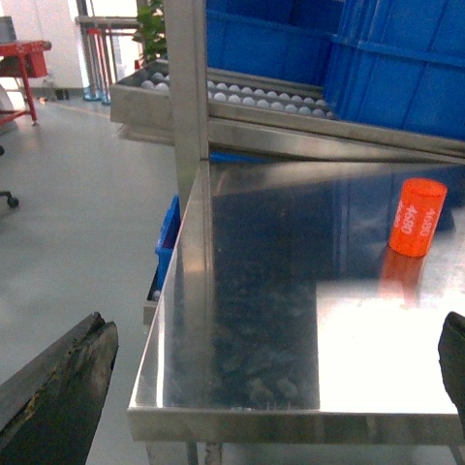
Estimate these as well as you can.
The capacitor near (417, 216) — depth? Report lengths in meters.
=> approx. 0.439 m
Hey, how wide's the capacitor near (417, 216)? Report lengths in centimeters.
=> approx. 4.7 cm
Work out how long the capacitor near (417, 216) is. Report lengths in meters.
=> approx. 0.095 m
